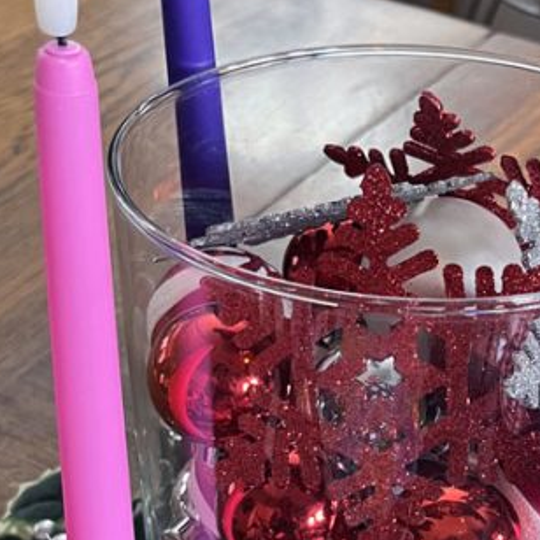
need width of the red ball ornament at [202, 370]
[centimetres]
Answer: 4.1 cm
